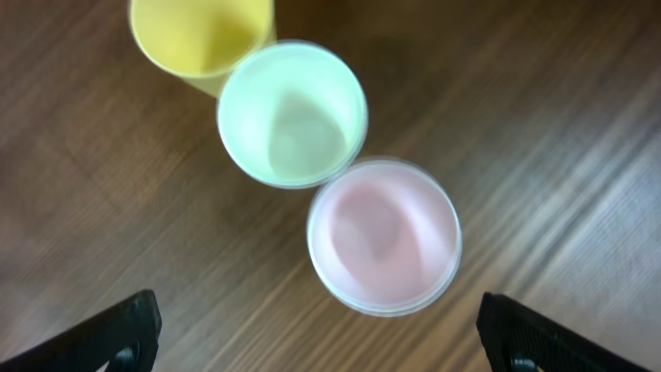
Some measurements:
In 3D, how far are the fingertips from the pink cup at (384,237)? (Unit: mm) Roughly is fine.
The gap is 158 mm.
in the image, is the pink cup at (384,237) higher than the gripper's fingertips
Yes.
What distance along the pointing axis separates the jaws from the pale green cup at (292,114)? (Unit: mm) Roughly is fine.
Still 182 mm.
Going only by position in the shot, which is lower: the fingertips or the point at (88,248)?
The fingertips are lower in the shot.
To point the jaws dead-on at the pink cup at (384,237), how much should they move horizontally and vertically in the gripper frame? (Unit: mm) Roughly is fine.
The alignment correction needed for the pink cup at (384,237) in the gripper's own frame is 41 mm right and 67 mm down.
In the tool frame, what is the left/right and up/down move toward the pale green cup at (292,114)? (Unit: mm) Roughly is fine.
27 mm left and 14 mm up should do it.
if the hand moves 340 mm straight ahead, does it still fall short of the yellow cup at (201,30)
No.
